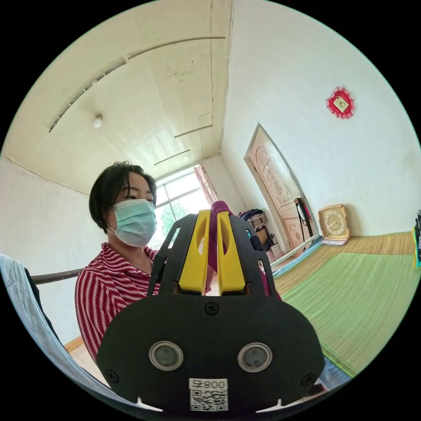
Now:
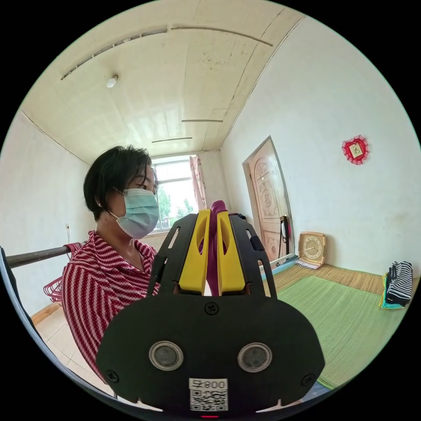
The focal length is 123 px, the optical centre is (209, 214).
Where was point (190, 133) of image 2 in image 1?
[187, 146]
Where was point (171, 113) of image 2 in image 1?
[162, 133]
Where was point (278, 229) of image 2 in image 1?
[296, 213]
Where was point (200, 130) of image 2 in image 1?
[195, 140]
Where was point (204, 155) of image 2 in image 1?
[207, 162]
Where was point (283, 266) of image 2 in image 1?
[310, 250]
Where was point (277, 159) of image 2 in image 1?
[273, 144]
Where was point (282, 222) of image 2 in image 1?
[298, 204]
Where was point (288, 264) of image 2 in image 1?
[314, 247]
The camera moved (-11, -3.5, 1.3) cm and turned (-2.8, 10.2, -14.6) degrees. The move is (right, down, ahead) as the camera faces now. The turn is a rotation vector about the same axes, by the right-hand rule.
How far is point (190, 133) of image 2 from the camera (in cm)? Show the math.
Match in image 1: (187, 146)
Lens distortion: too large to triangulate
Estimated depth: about 234.2 cm
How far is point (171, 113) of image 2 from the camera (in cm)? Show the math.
Match in image 1: (162, 133)
Lens distortion: too large to triangulate
Estimated depth: about 164.9 cm
